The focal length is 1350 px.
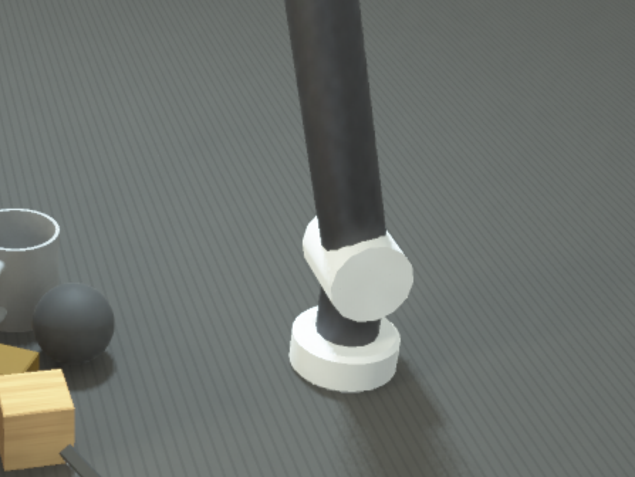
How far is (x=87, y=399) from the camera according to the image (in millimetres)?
1054

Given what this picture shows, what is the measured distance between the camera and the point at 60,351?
1062 mm

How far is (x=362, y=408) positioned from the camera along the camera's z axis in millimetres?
1085

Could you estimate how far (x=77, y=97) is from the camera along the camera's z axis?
1567mm

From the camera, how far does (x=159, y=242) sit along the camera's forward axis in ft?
4.227

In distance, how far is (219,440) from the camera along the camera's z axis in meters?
1.027

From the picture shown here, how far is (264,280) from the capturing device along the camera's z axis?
49.07 inches
